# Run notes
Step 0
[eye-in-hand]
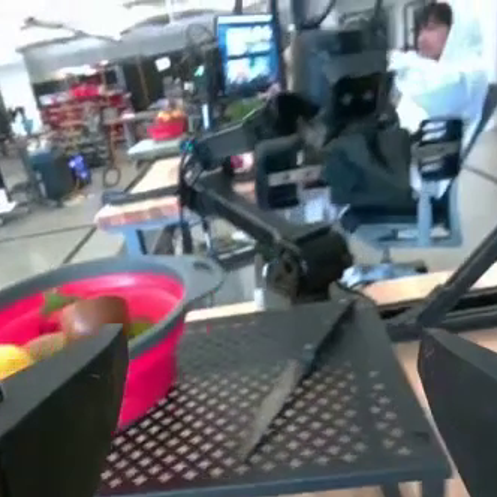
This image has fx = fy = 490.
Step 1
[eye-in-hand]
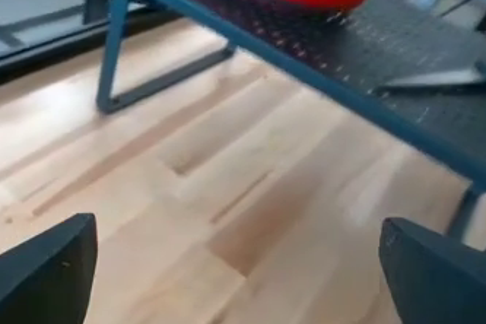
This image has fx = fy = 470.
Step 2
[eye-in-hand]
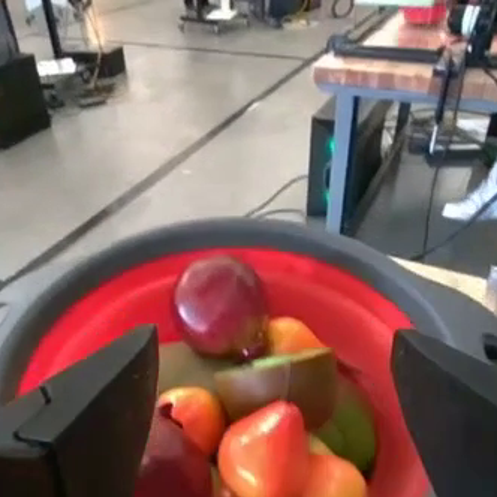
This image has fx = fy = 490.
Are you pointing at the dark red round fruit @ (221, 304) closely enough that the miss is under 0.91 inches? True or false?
false
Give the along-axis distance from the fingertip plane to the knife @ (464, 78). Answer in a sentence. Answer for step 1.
That'd be 8.7 inches.
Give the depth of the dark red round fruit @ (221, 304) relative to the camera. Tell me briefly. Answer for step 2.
Estimated at 8.4 inches.
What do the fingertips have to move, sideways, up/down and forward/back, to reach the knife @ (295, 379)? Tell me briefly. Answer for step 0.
1.4 inches right, 5.5 inches down and 8.4 inches forward, gripper frame.
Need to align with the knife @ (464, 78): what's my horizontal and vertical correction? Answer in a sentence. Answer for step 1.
Slide 6.7 inches right and 0.0 inches up.
